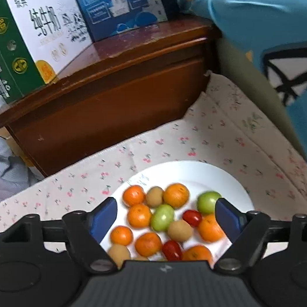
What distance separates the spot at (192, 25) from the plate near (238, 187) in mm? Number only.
275
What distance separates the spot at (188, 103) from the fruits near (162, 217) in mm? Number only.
239
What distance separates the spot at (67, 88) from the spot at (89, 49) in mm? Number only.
185
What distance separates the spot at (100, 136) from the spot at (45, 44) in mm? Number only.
223
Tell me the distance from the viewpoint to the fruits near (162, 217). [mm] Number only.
250
